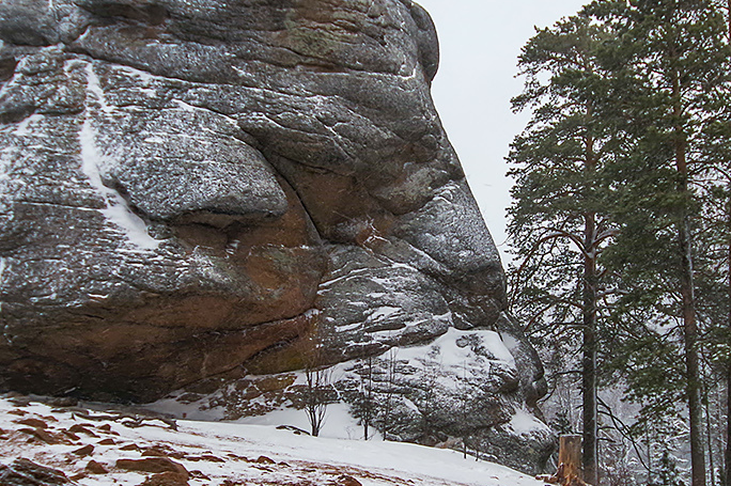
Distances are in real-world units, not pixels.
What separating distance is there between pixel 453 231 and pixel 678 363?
628 cm

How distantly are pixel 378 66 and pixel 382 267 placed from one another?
17.2 feet

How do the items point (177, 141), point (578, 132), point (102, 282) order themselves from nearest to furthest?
point (102, 282) < point (177, 141) < point (578, 132)

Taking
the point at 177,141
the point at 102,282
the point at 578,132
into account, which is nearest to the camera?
the point at 102,282

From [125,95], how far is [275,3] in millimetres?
4693

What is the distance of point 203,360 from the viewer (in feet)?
38.6

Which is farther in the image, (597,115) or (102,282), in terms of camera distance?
(597,115)

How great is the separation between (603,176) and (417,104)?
201 inches

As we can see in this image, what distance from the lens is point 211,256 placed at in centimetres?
1167

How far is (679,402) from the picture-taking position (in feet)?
38.9

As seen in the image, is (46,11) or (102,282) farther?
(46,11)

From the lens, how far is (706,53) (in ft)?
39.6

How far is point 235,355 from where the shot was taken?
12091 mm

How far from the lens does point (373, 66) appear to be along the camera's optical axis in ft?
51.7

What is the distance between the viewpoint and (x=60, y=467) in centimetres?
460

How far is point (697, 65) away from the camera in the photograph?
12106mm

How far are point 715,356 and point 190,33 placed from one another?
13.0m

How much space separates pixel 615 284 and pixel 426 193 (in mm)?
5410

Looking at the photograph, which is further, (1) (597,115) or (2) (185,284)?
(1) (597,115)

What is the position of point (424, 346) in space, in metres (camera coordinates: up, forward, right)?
(-2.47, 13.57, 1.33)

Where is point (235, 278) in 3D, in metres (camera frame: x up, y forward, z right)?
(-0.77, 11.68, -2.59)

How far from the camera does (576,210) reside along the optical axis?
15.6 meters

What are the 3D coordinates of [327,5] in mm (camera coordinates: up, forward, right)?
(5974, 16100, -1027)
